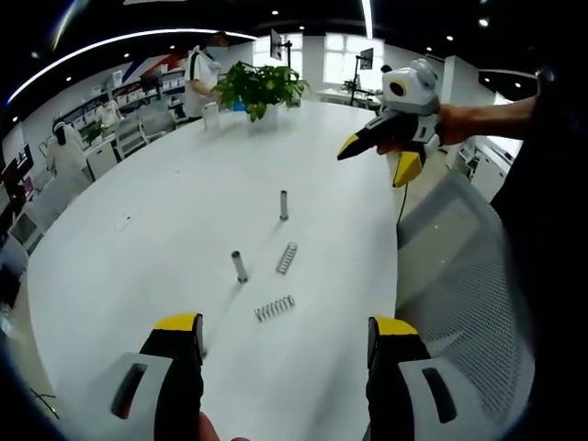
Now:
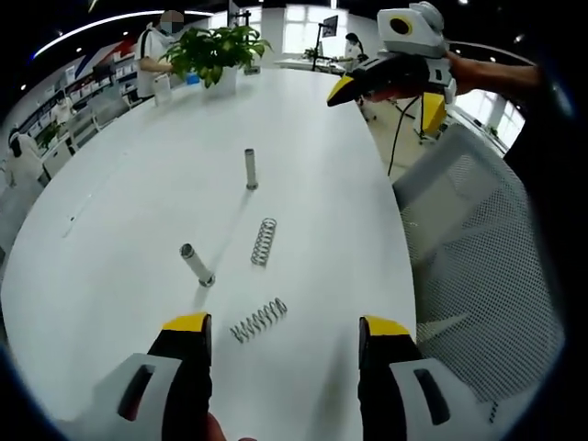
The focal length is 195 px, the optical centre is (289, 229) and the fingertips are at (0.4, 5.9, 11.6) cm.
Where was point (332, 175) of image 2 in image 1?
[346, 214]
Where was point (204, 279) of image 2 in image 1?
[241, 277]
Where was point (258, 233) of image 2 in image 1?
[283, 252]
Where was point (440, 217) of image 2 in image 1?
[433, 254]
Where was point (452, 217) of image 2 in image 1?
[444, 255]
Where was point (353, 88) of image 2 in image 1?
[359, 145]
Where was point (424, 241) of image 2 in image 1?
[418, 275]
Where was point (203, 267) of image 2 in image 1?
[243, 269]
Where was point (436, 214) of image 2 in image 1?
[430, 251]
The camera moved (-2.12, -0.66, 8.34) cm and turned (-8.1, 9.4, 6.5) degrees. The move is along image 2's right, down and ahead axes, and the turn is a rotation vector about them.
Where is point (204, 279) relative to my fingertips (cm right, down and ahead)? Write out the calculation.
In image 1: (241, 277)
Lens distortion: small
Corrected for the turn = (241, 277) rotated by (8.1, -9.4, -6.5) degrees = (212, 257)
Disparity in y = 257 - 279 = -22 px
Pixels from centre = 257 - 229 = 28 px
Depth = (focal length × move down - pixels from centre × move ahead) / disparity = (195 × (-0.66) - 28 × 8.34) / (-22) = (-128.7 - 233.52) / (-22) = -362.22 / (-22) = 16.5 cm
Right of the camera ≈ -7.9 cm
Down from the camera ≈ 4.7 cm
Offset = (right, down, depth) - fingertips = (-7.9, 4.7, 16.5) - (0.4, 5.9, 11.6) = (-8.3, -1.2, 4.9) cm
Between the fingers? no
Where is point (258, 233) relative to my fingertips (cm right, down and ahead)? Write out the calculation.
In image 1: (283, 252)
Lens distortion: small
Corrected for the turn = (283, 252) rotated by (8.1, -9.4, -6.5) degrees = (252, 227)
Disparity in x = 252 - 258 = -6 px, too small to triangulate
Estimated depth ≈ 20.5 cm
Right of the camera = (x - centre x) × depth / focal length = (258 - 289) × 20.5 / 195 = -3.3 cm
Down from the camera = (y - centre y) × depth / focal length = (233 - 229) × 20.5 / 195 = 0.4 cm
Offset = (right, down, depth) - fingertips = (-3.3, 0.4, 20.5) - (0.4, 5.9, 11.6) = (-3.7, -5.5, 8.9) cm
Between the fingers? no
